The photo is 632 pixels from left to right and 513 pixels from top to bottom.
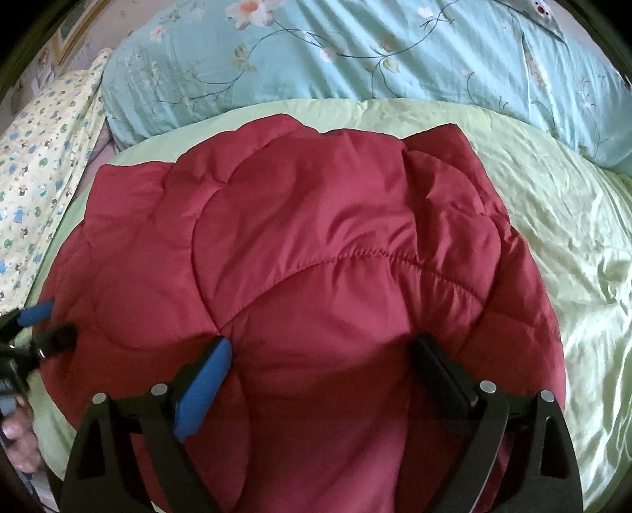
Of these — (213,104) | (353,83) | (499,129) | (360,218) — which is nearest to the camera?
(360,218)

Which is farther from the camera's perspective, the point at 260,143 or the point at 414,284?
the point at 260,143

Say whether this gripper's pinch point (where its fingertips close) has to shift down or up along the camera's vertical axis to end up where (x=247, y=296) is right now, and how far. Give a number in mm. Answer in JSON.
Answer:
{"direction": "up", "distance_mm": 24}

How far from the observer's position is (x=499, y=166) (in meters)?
0.233

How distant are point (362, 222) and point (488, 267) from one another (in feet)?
0.241

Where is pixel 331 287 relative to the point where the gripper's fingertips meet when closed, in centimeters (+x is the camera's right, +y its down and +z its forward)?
(0.4, -2.9, -1.6)

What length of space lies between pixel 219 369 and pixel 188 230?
0.093 meters

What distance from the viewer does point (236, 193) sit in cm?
14.5

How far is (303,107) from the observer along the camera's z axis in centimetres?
36.4

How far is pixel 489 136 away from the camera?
0.266 m

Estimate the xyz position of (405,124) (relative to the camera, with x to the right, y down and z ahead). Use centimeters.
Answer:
(13.0, -22.3, 30.8)

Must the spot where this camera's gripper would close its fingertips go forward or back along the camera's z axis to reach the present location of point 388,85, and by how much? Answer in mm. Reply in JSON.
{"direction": "forward", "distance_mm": 190}

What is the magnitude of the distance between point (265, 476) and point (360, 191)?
154 millimetres

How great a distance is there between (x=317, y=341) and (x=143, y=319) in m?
0.103

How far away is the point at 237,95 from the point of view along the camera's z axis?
0.374 meters

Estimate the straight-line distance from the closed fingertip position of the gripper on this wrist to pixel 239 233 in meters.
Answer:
0.073

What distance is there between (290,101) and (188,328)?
43.3 cm

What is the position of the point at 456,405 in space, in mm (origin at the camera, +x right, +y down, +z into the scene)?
(46, 46, 64)

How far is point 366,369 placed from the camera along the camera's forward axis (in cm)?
10.1

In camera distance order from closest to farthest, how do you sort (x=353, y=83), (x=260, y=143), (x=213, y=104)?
1. (x=260, y=143)
2. (x=353, y=83)
3. (x=213, y=104)

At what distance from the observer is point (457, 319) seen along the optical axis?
4.06 inches

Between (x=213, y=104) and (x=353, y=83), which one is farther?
(x=213, y=104)

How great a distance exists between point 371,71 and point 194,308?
43.1 centimetres

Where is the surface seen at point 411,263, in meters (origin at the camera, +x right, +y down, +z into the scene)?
(0.046, -0.004, 0.118)

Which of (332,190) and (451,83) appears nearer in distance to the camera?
(332,190)

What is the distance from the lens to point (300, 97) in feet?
1.227

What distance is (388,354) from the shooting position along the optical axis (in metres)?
0.104
